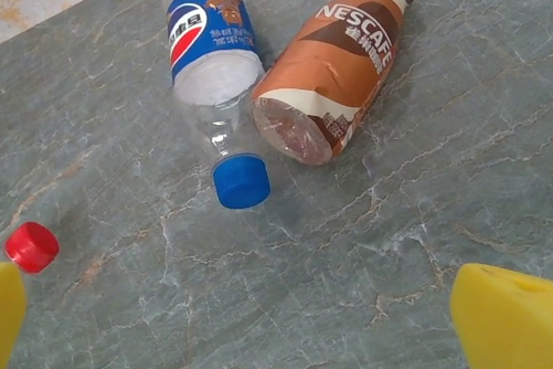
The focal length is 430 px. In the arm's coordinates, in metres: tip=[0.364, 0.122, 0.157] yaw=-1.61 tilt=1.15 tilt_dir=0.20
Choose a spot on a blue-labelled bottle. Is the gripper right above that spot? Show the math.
Blue-labelled bottle: pixel (210, 37)
Where the gripper would land: (381, 362)
Gap right in the image ≈ -0.063 m
Gap up in the image ≈ 0.188 m
Image right, in the arm's axes = (cos(yaw), sin(yaw)) = (cos(-1.61), sin(-1.61)) = (-0.039, -0.999)
Image up, in the arm's axes = (-sin(yaw), cos(yaw)) = (0.999, -0.039)
Move = gap right * image right + gap up * image up = -0.063 * (-0.039, -0.999) + 0.188 * (0.999, -0.039) = (0.190, 0.056) m
New position = tip + move = (0.364, 0.122) + (0.190, 0.056) = (0.554, 0.178) m
Distance to move = sqrt(0.190^2 + 0.056^2) = 0.198 m
Lined up (within 0.02 m)? 0.198 >= 0.02, so no
